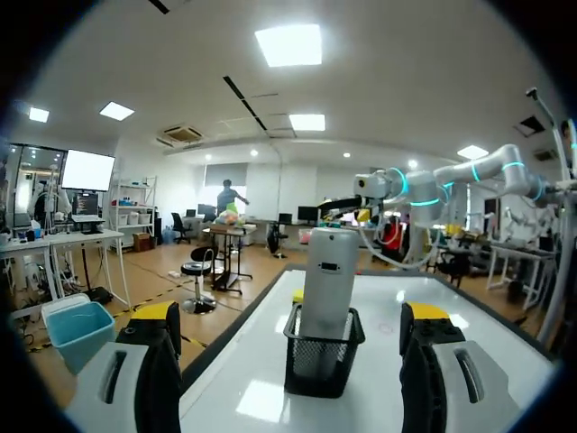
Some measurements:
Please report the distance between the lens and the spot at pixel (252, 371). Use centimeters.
~19.5cm
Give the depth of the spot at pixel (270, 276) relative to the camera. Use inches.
~117.0in
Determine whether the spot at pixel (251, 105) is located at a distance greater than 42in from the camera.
Yes
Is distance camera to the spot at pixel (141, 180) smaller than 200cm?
No
